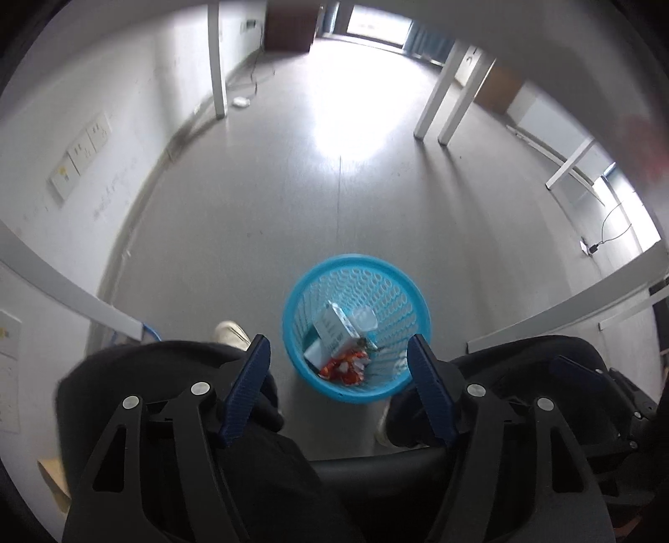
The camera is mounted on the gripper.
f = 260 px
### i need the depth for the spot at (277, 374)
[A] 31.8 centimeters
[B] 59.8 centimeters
[B]

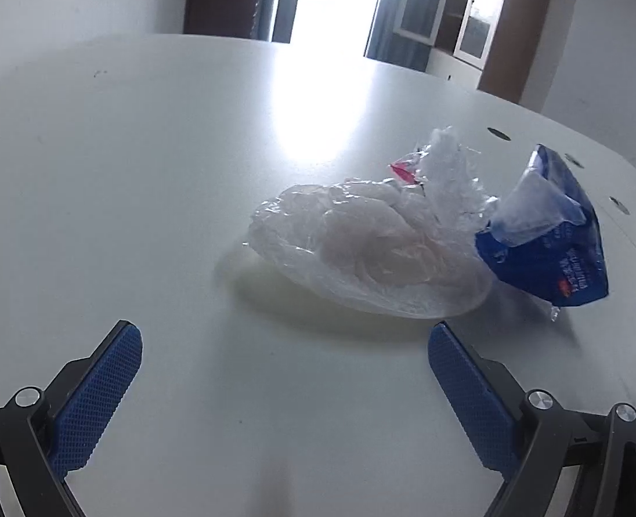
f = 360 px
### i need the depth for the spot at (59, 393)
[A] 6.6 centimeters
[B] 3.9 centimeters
[A]

